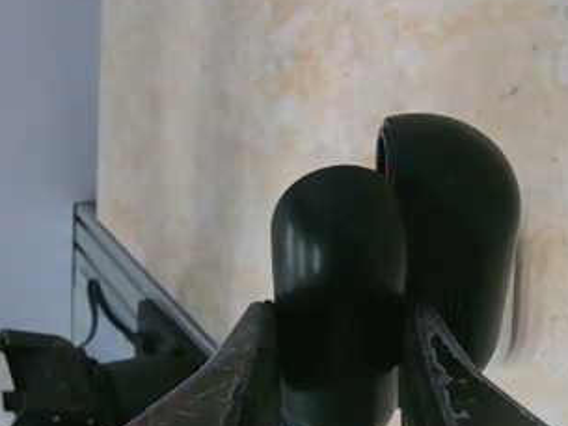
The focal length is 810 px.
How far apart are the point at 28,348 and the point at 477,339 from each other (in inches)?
17.63

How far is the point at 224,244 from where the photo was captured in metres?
0.555

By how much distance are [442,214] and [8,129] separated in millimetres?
725

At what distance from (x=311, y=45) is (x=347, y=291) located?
0.328m

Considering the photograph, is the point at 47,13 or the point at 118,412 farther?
the point at 47,13

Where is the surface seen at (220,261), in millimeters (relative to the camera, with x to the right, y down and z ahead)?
(-42, 33, 562)

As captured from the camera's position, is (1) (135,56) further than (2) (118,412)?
Yes

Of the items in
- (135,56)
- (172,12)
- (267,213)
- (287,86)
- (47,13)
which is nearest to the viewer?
(287,86)

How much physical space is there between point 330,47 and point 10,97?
0.462 metres

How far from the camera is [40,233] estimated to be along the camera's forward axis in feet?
2.782

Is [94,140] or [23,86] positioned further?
[94,140]

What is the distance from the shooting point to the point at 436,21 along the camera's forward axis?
1.137 feet

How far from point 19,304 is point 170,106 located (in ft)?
1.157

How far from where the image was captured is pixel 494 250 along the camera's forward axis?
14.1 centimetres

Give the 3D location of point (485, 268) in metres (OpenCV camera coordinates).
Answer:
(0.036, 0.010, 0.142)

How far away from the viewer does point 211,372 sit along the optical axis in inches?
4.19

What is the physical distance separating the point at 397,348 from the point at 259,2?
38.0 centimetres

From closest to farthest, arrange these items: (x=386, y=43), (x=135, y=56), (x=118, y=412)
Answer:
1. (x=386, y=43)
2. (x=118, y=412)
3. (x=135, y=56)

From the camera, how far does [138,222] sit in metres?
0.700

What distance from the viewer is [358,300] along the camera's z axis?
12.7 cm

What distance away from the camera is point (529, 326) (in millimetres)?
313

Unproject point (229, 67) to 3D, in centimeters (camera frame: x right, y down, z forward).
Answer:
(-3.4, -9.4, 52.5)

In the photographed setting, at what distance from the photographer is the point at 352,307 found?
128 mm
